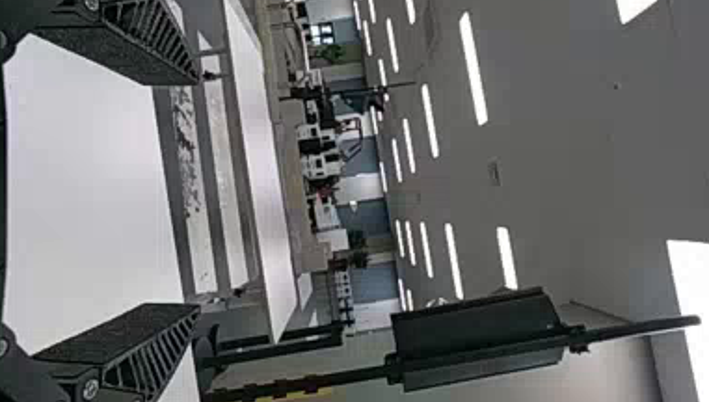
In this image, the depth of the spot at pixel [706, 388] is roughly 2050mm.
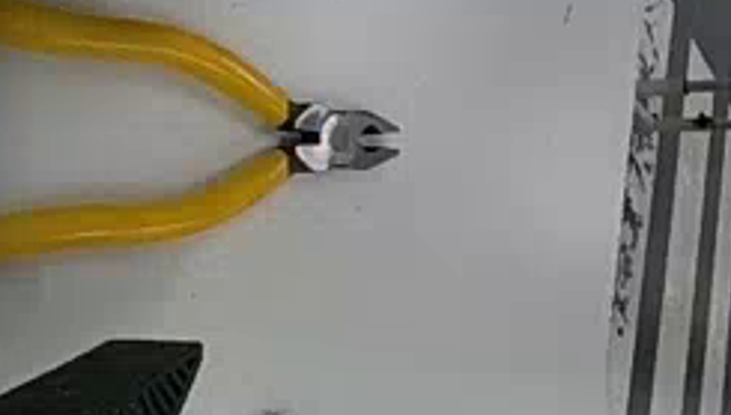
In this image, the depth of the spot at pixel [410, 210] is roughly 302mm.
